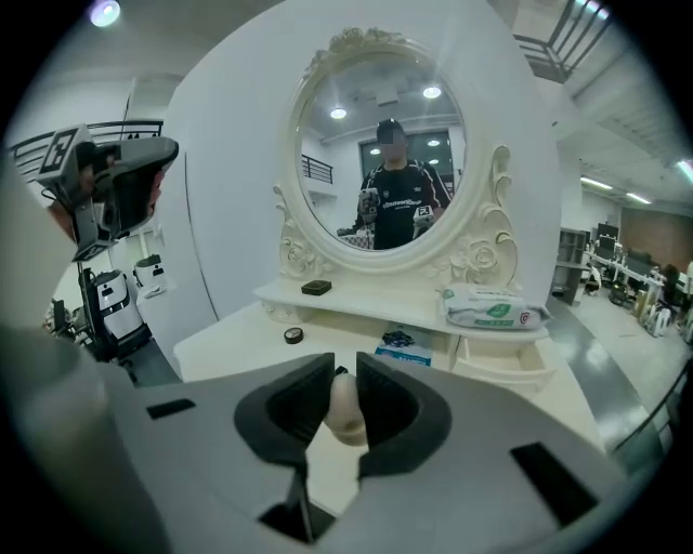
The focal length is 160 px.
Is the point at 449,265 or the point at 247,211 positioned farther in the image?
the point at 247,211

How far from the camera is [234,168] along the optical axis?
53.8 cm

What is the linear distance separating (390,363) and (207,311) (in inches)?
68.73

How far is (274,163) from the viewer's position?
0.450 m

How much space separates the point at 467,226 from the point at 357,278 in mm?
291

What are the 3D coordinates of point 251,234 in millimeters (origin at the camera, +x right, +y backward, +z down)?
(-391, -618, -171)

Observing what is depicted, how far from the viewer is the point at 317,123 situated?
389 millimetres

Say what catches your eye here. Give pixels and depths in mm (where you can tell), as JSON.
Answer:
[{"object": "small beige makeup sponge", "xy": [348, 411], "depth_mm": 87}, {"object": "little vanity drawer", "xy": [497, 372]}]

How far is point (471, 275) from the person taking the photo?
0.302 metres

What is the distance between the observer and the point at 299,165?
44.4cm

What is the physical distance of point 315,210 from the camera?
47.5cm

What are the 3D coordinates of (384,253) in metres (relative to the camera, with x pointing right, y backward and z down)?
(0.095, -0.383, -0.051)

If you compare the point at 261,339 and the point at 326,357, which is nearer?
the point at 326,357

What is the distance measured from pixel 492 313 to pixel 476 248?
0.148 m

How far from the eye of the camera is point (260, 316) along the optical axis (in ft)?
1.688

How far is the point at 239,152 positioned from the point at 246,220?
28.5 cm

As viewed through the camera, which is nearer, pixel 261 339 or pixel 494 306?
pixel 494 306

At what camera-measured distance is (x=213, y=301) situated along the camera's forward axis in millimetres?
1225
